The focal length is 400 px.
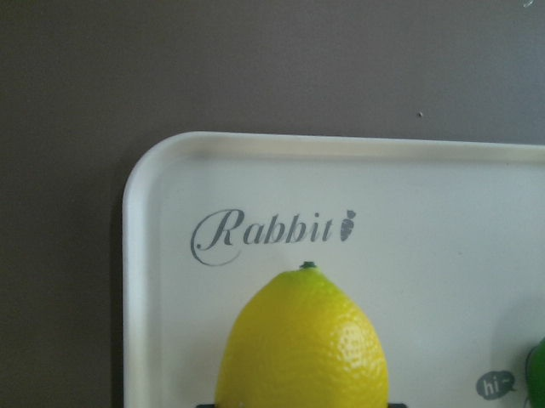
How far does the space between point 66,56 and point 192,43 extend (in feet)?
0.192

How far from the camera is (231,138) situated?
19.4cm

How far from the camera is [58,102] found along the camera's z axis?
180 millimetres

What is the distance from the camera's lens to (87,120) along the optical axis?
183 mm

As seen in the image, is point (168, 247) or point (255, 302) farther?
point (168, 247)

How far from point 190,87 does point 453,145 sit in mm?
151

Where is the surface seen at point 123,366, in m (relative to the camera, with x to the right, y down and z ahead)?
(-0.068, 0.073, 0.179)

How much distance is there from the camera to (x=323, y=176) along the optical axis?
212 mm

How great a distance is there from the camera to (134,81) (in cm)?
19.1

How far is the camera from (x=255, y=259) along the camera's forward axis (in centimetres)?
19.9

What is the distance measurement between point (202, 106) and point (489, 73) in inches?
7.22

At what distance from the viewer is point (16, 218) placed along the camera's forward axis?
172mm

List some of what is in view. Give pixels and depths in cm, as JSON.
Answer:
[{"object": "tray", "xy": [171, 221], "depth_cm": 18.9}, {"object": "yellow lemon", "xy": [302, 341], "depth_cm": 12.2}]

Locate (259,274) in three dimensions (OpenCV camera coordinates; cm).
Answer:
(-0.7, 3.4, 19.9)

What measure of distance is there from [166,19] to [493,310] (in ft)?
0.802

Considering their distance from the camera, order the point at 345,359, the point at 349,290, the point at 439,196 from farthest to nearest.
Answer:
the point at 439,196, the point at 349,290, the point at 345,359

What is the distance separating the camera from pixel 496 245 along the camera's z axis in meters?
0.240

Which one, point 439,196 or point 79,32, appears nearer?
point 79,32
